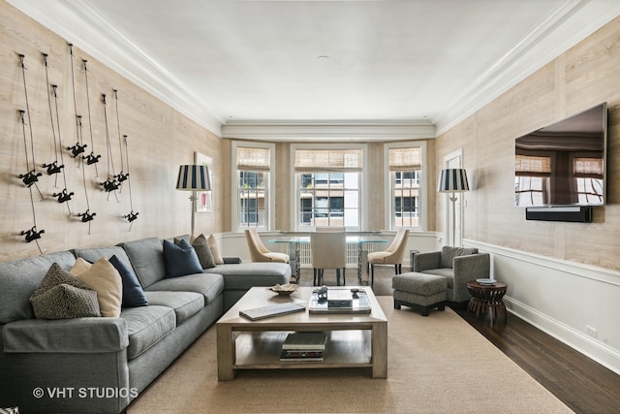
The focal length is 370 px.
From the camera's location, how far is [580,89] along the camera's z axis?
3.07 m

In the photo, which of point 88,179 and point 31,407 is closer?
point 31,407

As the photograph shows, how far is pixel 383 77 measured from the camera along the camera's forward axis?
4.61 m

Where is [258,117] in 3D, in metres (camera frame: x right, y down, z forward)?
(-0.95, -1.63, 6.76)

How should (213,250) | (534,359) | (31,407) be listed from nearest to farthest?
1. (31,407)
2. (534,359)
3. (213,250)

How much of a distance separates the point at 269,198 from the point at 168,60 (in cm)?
370

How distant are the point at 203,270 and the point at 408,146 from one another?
4.78 m

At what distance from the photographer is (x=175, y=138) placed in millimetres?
5070

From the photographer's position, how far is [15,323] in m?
2.08

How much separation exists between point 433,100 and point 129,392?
5.30 m

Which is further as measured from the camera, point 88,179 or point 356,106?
point 356,106

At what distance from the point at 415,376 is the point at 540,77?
3.08 meters

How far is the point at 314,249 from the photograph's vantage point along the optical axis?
5543mm

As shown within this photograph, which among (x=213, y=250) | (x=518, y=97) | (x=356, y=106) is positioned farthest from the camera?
(x=356, y=106)

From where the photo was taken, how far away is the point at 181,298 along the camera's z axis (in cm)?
310

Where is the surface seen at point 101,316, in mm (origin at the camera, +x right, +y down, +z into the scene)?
(-1295, 679, 2299)

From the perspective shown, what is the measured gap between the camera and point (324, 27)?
3.36 m

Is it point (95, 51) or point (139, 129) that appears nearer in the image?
point (95, 51)

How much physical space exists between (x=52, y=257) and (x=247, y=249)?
4.68 m

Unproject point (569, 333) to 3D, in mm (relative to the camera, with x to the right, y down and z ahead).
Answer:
(2216, 1077, 3168)

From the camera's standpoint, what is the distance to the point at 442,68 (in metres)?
4.34

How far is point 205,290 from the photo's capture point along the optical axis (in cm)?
350

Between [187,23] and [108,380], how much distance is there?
9.42 feet
